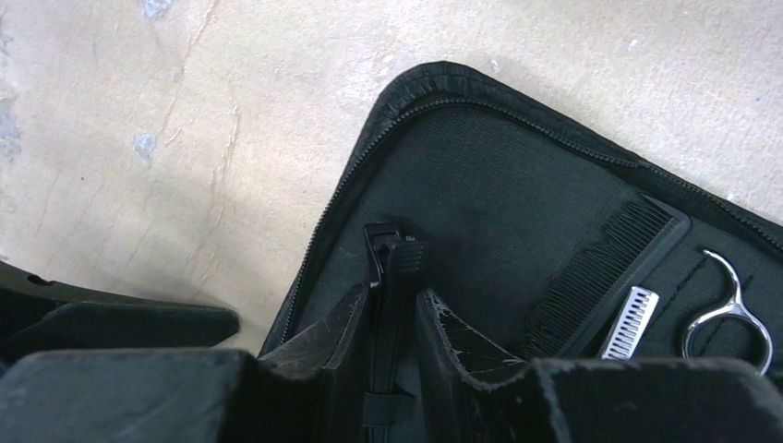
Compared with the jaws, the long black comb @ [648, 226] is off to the right.
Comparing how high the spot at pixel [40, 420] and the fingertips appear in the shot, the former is lower.
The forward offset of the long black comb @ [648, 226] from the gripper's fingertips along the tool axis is 0.8 cm.
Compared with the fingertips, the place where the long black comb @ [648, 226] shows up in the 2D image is higher.
